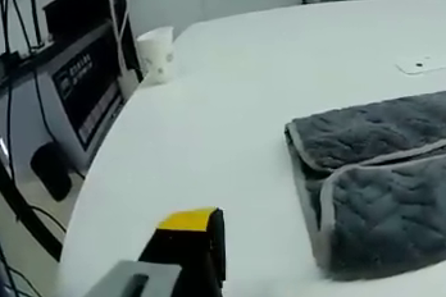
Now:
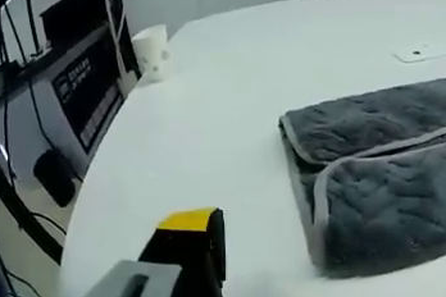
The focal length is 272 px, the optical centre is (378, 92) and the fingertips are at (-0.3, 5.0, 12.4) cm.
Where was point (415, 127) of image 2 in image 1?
[417, 138]
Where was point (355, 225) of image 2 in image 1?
[359, 231]
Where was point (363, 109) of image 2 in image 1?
[368, 119]
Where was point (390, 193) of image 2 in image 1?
[393, 201]
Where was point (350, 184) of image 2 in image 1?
[355, 191]
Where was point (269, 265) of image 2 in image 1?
[274, 268]
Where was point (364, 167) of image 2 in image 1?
[368, 174]
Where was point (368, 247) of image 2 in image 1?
[371, 252]
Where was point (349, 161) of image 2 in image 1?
[354, 169]
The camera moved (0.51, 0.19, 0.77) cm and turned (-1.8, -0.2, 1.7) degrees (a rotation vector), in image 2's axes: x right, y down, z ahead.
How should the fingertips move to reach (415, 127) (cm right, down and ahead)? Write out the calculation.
Same point in image 1: (417, 138)
Lens distortion: small
With the camera's turn undone = (417, 138) rotated by (1.8, 0.2, -1.7) degrees = (419, 128)
Disparity in x = 419 − 415 = 4 px, too small to triangulate
Estimated depth ≈ 23.9 cm
Right of the camera = (x − centre x) × depth / focal length = (415 − 378) × 23.9 / 272 = 3.3 cm
Down from the camera = (y − centre y) × depth / focal length = (127 − 92) × 23.9 / 272 = 3.1 cm
From the fingertips = (right, down, depth) − fingertips = (3.3, 3.1, 23.9) − (-0.3, 5.0, 12.4) = (3.6, -1.9, 11.5) cm
Is that point where the fingertips would close? no
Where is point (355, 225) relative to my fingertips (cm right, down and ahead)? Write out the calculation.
Same point in image 1: (359, 231)
Lens distortion: too large to triangulate
Estimated depth ≈ 13.9 cm
Right of the camera ≈ -1.3 cm
Down from the camera ≈ 7.5 cm
From the fingertips = (right, down, depth) − fingertips = (-1.3, 7.5, 13.9) − (-0.3, 5.0, 12.4) = (-1.0, 2.5, 1.5) cm
Is that point where the fingertips would close? no
